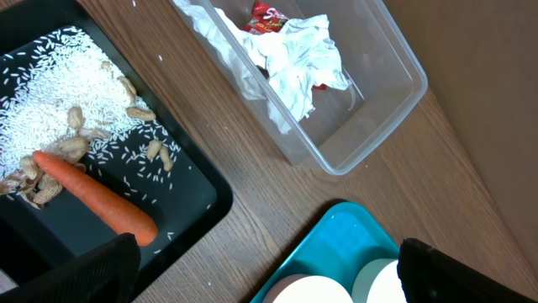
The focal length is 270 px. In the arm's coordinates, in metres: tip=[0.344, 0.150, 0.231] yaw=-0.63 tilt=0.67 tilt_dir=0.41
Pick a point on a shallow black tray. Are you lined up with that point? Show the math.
Shallow black tray: at (197, 209)
Spot straight below the gripper: (191, 202)
Offset right in the picture ≈ 0.007 m
Offset up in the picture ≈ -0.008 m
Picture right, in the arm's axes = (cos(yaw), sin(yaw)) = (cos(-0.63), sin(-0.63)) = (0.808, -0.589)
Picture up, in the arm's axes = (-sin(yaw), cos(yaw)) = (0.589, 0.808)
Move = offset right × picture right + offset up × picture up = 0.007 × (0.808, -0.589) + (-0.008) × (0.589, 0.808) = (0.001, -0.011) m
Target = tip + move = (0.344, 0.150) + (0.001, -0.011) = (0.345, 0.139) m
Length of the move = √(0.001² + (-0.011)²) = 0.011 m
Lined up (within 0.02 m)? 0.011 < 0.02, so yes
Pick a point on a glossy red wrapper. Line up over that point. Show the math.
Glossy red wrapper: at (269, 13)
Spot straight below the gripper: (191, 202)
Offset right in the picture ≈ 0.074 m
Offset up in the picture ≈ 0.222 m
Picture right, in the arm's axes = (cos(yaw), sin(yaw)) = (cos(-0.63), sin(-0.63)) = (0.808, -0.589)
Picture up, in the arm's axes = (-sin(yaw), cos(yaw)) = (0.589, 0.808)
Move = offset right × picture right + offset up × picture up = 0.074 × (0.808, -0.589) + 0.222 × (0.589, 0.808) = (0.191, 0.136) m
Target = tip + move = (0.344, 0.150) + (0.191, 0.136) = (0.535, 0.286) m
Length of the move = √(0.191² + 0.136²) = 0.234 m
Lined up before moving (within 0.02 m)? 0.234 ≥ 0.02, so no
